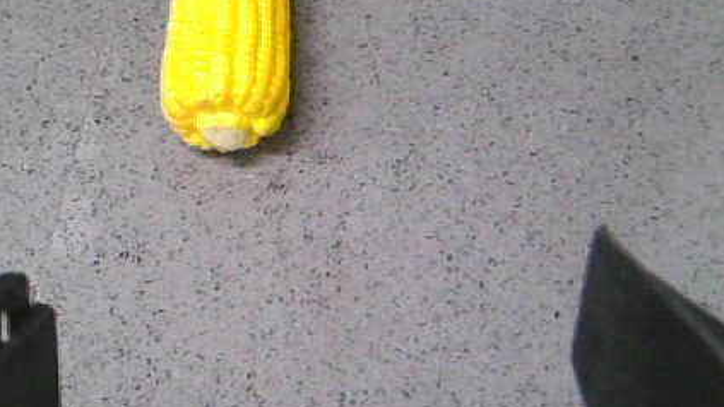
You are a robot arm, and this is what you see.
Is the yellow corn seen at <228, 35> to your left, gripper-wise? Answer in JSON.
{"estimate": true}

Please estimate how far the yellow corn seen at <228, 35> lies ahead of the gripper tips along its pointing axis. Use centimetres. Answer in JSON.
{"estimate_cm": 21.8}

